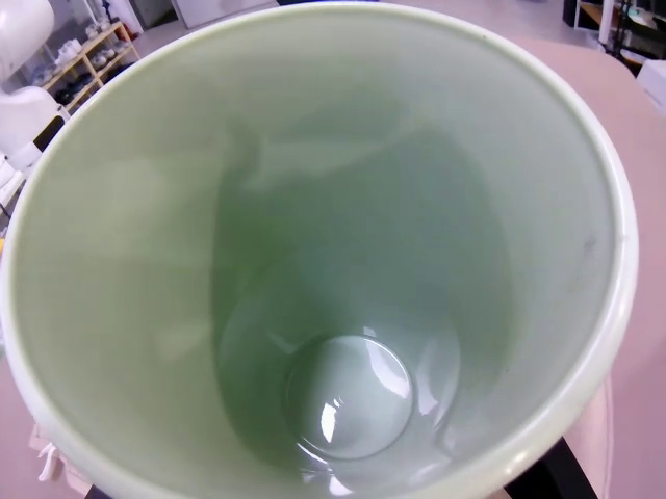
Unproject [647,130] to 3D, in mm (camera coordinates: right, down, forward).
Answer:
(276, -114, 241)

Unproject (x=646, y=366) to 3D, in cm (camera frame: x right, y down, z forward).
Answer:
(16.8, 5.9, 15.0)

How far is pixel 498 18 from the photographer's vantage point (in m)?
2.16

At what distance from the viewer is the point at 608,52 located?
166.8 centimetres

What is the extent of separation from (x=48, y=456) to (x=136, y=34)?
5.03 meters

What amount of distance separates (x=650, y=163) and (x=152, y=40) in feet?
14.72

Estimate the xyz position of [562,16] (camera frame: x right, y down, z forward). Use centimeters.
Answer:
(173.8, -187.6, 212.1)

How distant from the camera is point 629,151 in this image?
0.763 ft

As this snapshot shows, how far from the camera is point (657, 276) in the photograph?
17.5cm

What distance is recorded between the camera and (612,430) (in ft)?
0.46

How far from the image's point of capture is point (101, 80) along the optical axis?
2.40 m

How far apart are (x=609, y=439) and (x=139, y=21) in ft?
17.08

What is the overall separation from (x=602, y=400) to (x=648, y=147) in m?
0.23

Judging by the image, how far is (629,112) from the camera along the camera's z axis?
0.845ft

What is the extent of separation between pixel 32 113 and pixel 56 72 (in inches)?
97.25

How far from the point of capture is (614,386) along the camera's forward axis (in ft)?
0.50

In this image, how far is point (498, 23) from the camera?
2.11 meters
